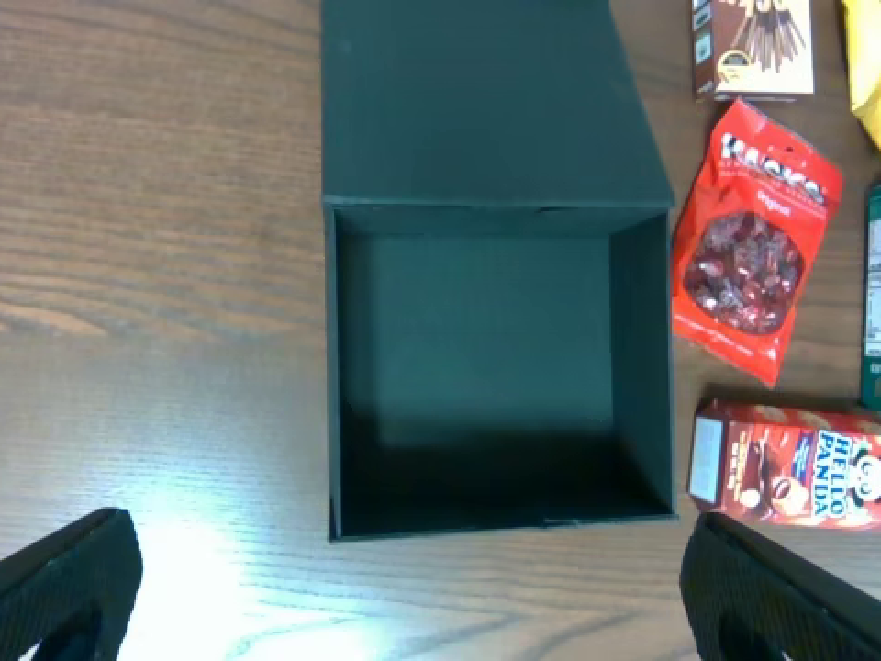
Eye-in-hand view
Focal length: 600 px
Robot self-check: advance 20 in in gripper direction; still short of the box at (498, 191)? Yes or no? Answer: no
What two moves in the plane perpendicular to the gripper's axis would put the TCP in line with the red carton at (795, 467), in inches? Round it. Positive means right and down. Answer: 10, 7
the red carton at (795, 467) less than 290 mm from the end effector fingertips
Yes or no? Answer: no
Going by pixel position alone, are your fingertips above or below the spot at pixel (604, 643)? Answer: above
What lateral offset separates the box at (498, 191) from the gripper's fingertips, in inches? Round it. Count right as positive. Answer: 2
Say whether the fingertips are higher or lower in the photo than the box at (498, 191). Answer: lower
